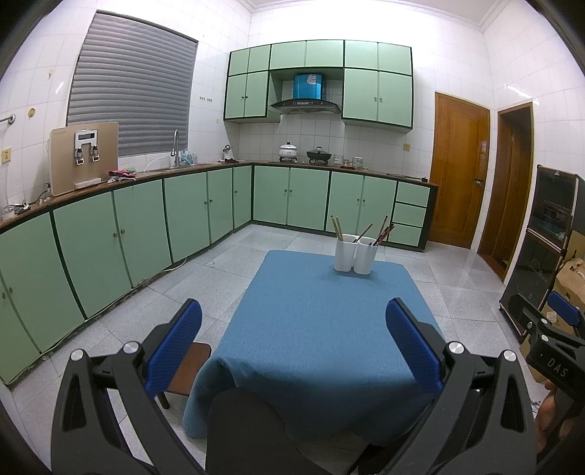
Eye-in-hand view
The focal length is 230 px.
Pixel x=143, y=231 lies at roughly 4.2 ft from the camera.
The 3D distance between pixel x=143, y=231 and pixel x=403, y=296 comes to 5.1 ft.
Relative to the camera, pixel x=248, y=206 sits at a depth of 8.8 ft.
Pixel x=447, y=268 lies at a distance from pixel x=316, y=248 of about 4.7 ft.
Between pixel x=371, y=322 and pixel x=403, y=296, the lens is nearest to pixel x=371, y=322.
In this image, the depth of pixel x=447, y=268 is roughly 6.4 ft.
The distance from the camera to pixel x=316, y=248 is 7.4 ft.
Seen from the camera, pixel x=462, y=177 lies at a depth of 7.4 ft.
